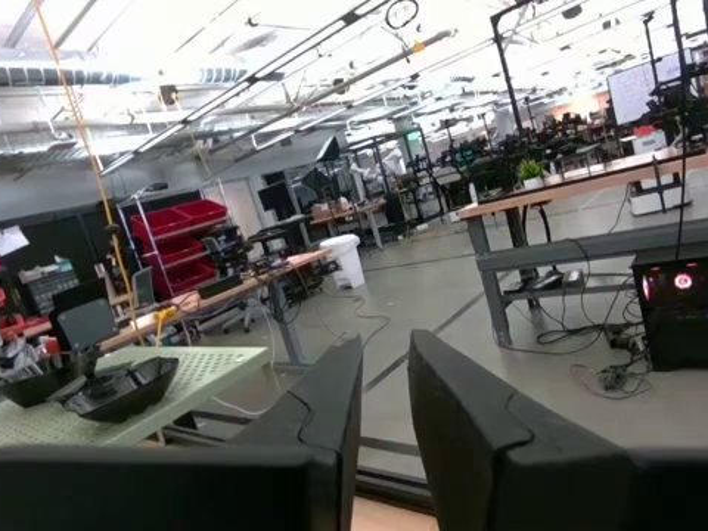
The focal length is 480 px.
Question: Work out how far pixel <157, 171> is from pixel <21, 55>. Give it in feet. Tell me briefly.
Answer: About 5.5 ft apart.

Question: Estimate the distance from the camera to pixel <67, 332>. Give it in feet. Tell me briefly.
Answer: Estimated at 6.6 ft.

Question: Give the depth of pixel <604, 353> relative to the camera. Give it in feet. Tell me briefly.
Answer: Maybe 7.8 ft.

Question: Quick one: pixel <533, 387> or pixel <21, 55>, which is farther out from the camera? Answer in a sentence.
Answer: Pixel <21, 55> is the farther one.

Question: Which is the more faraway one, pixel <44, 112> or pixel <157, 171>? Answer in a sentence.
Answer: Pixel <157, 171> is the more distant one.

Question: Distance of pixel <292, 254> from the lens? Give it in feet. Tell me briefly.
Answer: 11.8 ft, roughly.

